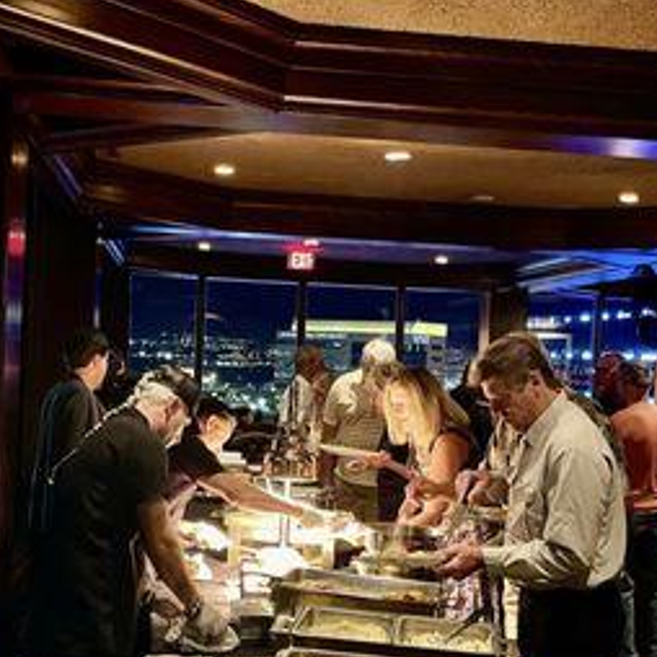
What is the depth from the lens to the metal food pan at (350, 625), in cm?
284.0
